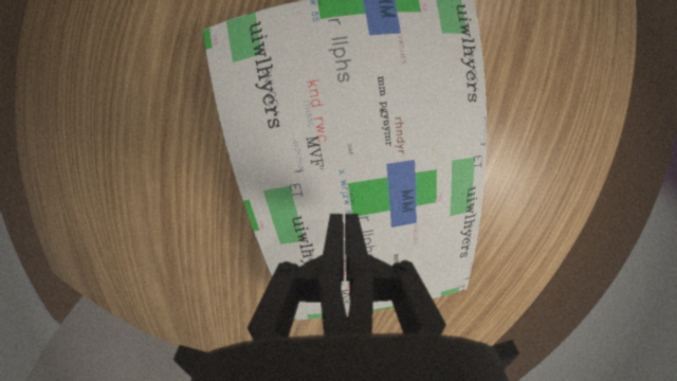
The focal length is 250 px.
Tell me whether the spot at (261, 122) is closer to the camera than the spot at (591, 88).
yes
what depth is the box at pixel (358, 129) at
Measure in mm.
130 millimeters
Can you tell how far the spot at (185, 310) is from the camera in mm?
249 millimeters
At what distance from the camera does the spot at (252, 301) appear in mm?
238 millimeters
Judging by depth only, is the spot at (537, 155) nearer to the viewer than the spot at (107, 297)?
yes
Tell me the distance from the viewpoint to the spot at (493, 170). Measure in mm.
188 millimeters
